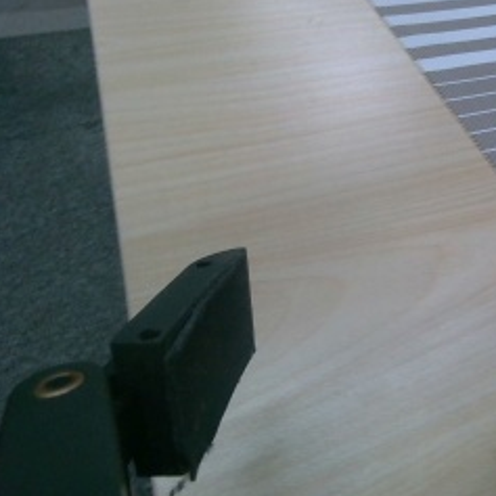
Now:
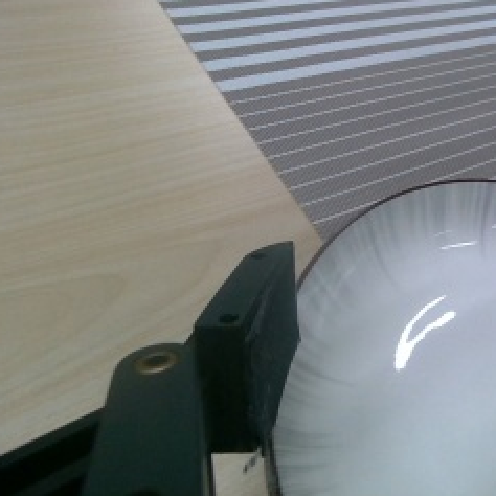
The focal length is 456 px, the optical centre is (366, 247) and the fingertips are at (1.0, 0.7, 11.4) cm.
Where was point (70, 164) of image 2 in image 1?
[275, 143]
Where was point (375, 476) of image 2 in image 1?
out of view
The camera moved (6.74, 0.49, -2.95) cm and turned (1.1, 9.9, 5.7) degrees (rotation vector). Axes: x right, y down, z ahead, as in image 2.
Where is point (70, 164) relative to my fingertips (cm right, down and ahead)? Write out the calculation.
Same point in image 1: (275, 143)
Lens distortion: small
Corrected for the turn = (275, 143) rotated by (-1.1, -9.9, -5.7) degrees = (180, 161)
Shift in x = 180 - 70 = 110 px
Pixels from centre = 180 - 366 = -186 px
Depth = (focal length * move right - pixels from centre * move ahead) / shift = (456 * 6.74 - (-186) * (-2.95)) / 110 = (3073.44 - 548.7) / 110 = 2524.74 / 110 = 23.0 cm
Right of the camera ≈ -15.2 cm
Down from the camera ≈ -4.2 cm
From the fingertips = (right, down, depth) - fingertips = (-15.2, -4.2, 23.0) - (1.0, 0.7, 11.4) = (-16.2, -4.9, 11.6) cm
Between the fingers? no
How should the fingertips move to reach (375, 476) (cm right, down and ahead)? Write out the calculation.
Same point in image 1: out of view, so can't triangulate
Depth ≈ 15.2 cm
Right of the camera = (x - centre x) * depth / focal length = (375 - 366) * 15.2 / 456 = 0.3 cm
Down from the camera = (y - centre y) * depth / focal length = (476 - 247) * 15.2 / 456 = 7.6 cm
From the fingertips = (right, down, depth) - fingertips = (0.3, 7.6, 15.2) - (1.0, 0.7, 11.4) = (-0.7, 6.9, 3.8) cm
Between the fingers? no
